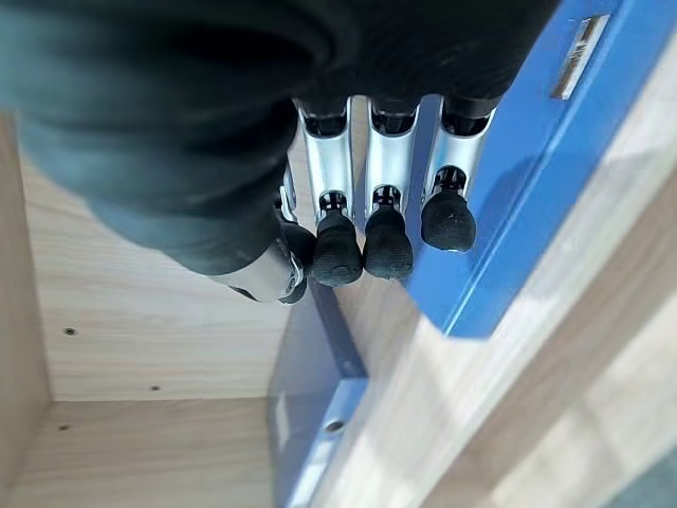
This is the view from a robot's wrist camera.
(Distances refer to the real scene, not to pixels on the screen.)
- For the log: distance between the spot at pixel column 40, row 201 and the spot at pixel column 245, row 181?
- 402 mm
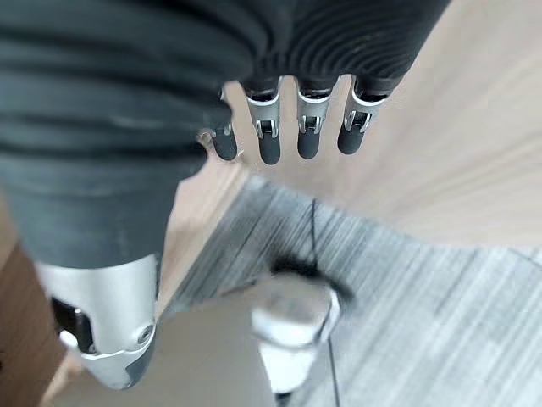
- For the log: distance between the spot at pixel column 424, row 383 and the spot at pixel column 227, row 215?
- 591 mm
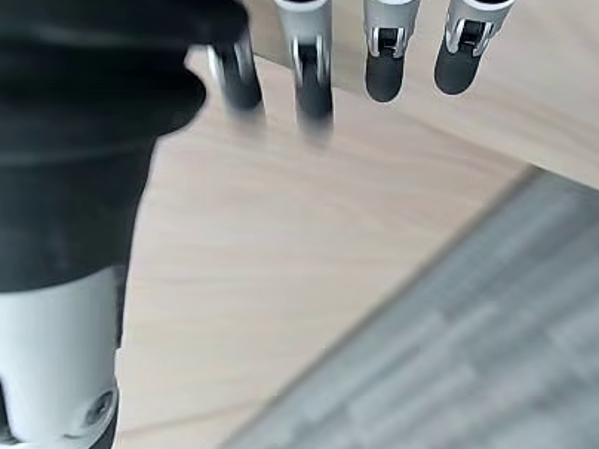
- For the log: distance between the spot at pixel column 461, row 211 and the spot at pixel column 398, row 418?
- 412 mm
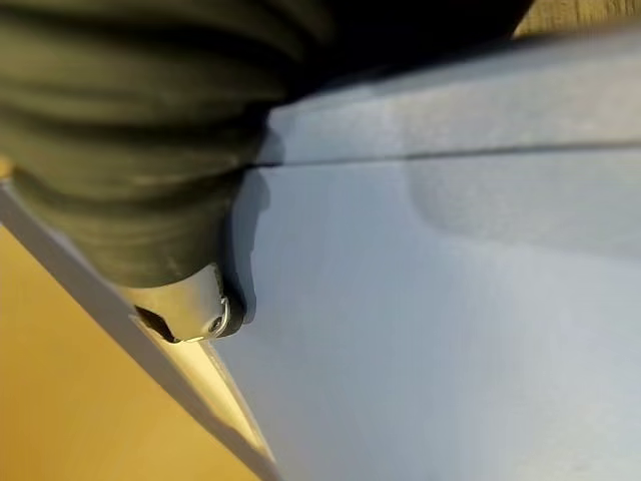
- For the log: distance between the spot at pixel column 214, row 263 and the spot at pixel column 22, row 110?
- 60 mm
